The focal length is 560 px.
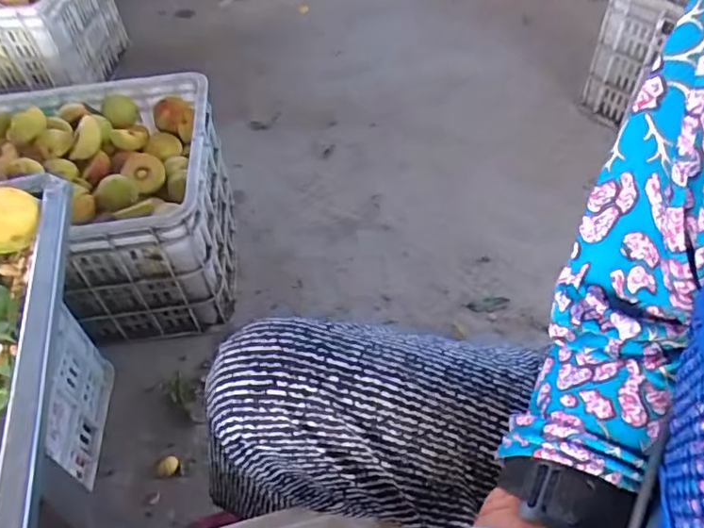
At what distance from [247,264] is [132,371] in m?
0.280

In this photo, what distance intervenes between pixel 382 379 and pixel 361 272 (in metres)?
0.651

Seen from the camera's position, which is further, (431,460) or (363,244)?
(363,244)

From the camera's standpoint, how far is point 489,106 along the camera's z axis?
54.04 inches

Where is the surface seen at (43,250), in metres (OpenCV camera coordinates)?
(-0.250, -0.011, 0.447)

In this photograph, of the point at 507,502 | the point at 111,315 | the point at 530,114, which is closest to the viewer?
the point at 507,502

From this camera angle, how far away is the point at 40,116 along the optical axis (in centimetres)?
86.8

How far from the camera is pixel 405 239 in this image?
1090 mm

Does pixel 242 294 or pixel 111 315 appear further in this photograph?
pixel 242 294

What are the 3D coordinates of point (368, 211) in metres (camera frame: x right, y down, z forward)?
(0.034, -0.108, 1.170)

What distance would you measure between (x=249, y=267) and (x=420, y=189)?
0.408m

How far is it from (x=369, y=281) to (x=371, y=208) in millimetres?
223

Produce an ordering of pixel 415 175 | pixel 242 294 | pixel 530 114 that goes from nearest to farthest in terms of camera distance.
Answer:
pixel 242 294 → pixel 415 175 → pixel 530 114

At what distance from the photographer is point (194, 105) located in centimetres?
96.6

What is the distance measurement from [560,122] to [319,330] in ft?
3.747

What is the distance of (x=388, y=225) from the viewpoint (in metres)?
1.135

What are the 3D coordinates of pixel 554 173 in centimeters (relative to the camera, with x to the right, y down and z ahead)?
(43.3, -19.5, 122.8)

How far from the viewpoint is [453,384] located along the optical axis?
0.389 metres

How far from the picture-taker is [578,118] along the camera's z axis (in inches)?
52.71

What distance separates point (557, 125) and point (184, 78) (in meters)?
0.860

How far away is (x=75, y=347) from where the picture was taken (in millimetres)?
800

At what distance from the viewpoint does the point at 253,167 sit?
1.204m

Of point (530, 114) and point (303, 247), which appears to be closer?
point (303, 247)
